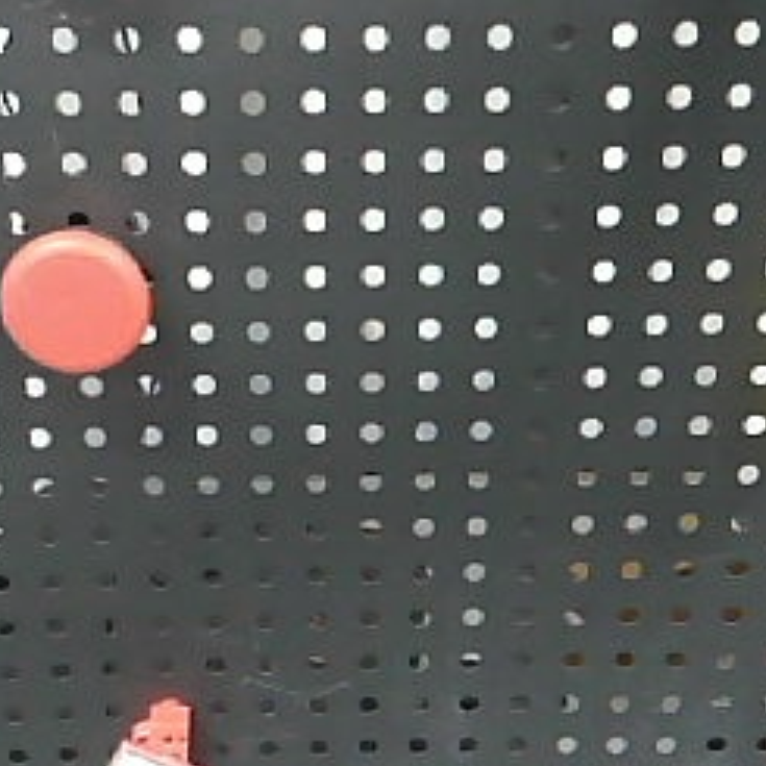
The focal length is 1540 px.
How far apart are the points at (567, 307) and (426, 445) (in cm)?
5.6
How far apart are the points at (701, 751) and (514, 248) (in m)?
0.179
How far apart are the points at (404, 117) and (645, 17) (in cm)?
6.6
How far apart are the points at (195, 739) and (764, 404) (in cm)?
19.9
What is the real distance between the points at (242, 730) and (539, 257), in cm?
17.5
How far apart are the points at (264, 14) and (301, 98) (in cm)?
2.3
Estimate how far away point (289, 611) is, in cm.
46.9
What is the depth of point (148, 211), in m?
0.410
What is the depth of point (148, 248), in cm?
41.3
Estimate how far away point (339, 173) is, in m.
0.407
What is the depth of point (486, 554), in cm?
46.0
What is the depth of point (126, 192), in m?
0.407
